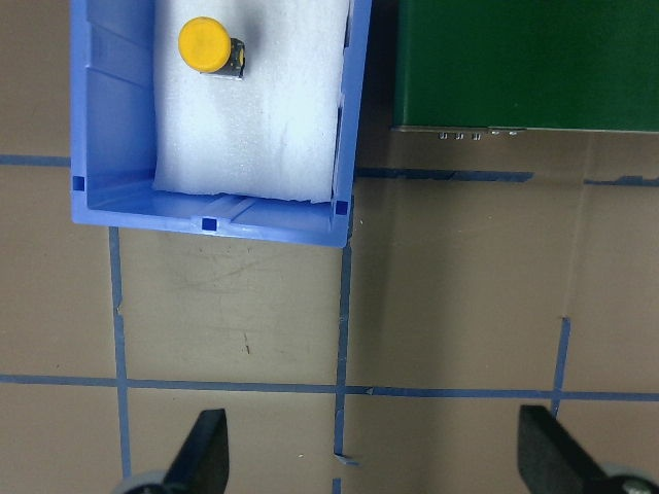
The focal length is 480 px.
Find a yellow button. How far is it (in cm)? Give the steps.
Position in the image: (206, 45)
Edges: (178, 41), (243, 50)
Span in pixels = √((243 − 178)² + (50 − 41)²) = 66 px
Real span ≈ 5.2 cm
Distance = focal length × real span / span in pixels = 480 × 5.2 / 66 = 37.8 cm
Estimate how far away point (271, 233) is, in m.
0.345
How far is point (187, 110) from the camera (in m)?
0.425
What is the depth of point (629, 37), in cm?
38.4
